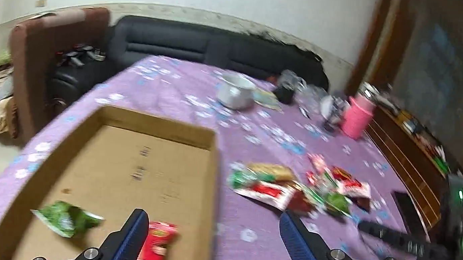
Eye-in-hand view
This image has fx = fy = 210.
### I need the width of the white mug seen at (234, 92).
8.4 centimetres

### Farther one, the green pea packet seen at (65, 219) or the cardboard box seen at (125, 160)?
the cardboard box

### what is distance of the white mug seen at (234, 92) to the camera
43.2 centimetres

